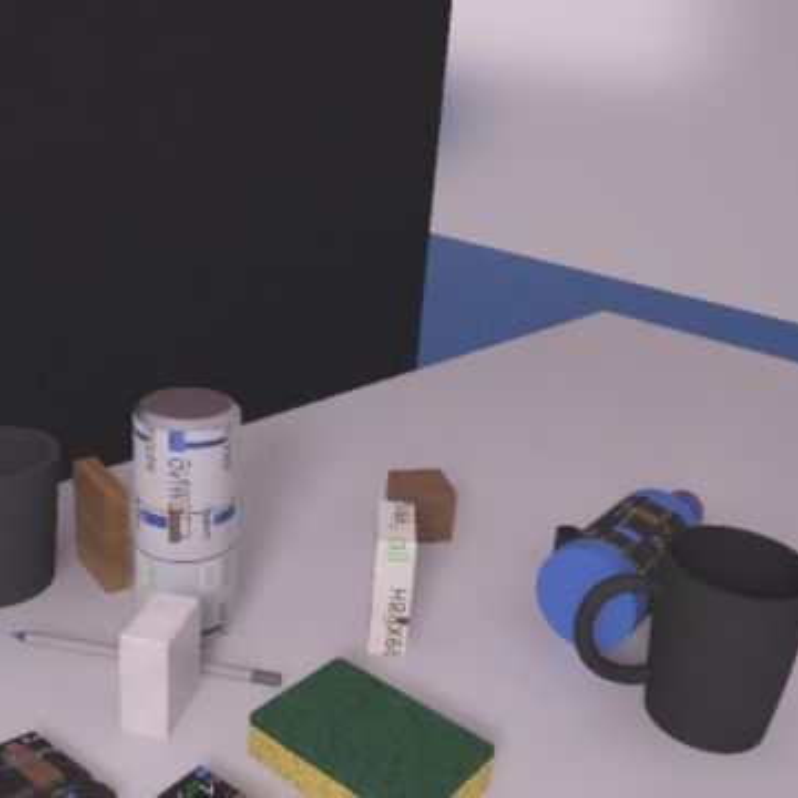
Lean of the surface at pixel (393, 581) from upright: 0 degrees
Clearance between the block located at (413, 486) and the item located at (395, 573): 2.9 inches
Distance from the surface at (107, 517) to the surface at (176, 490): 3.4 inches
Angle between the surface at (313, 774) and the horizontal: 88 degrees
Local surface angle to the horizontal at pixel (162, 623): 1 degree
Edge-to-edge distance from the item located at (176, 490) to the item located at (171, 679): 0.9 inches
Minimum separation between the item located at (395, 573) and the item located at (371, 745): 1.5 inches
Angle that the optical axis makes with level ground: 21 degrees
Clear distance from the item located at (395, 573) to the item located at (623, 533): 2.9 inches
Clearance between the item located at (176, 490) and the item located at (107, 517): 1.0 inches
